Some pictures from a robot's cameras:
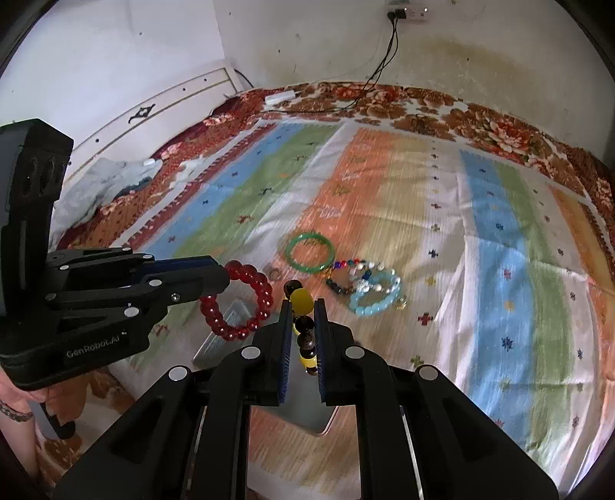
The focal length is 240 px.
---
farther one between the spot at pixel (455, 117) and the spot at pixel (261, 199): the spot at pixel (455, 117)
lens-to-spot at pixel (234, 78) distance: 102 centimeters
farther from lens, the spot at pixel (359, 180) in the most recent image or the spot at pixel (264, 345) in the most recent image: the spot at pixel (359, 180) in the most recent image
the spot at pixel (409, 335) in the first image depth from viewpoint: 25 centimeters
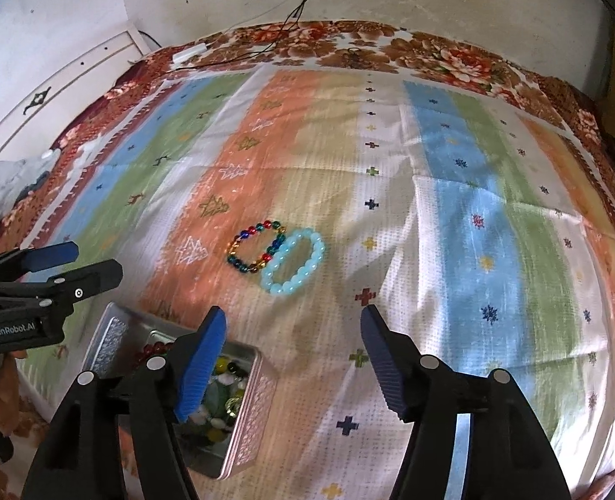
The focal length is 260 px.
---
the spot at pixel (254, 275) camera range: 25 centimeters
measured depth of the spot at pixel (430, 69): 56 centimeters
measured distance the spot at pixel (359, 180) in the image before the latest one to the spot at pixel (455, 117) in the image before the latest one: 59 centimeters
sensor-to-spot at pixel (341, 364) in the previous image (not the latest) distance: 7 centimeters
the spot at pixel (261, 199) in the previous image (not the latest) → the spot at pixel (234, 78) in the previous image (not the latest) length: 108 centimeters
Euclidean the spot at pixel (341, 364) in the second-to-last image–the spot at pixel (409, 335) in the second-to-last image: 22 centimeters
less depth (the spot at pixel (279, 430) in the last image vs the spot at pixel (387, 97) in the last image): the spot at pixel (279, 430) in the last image
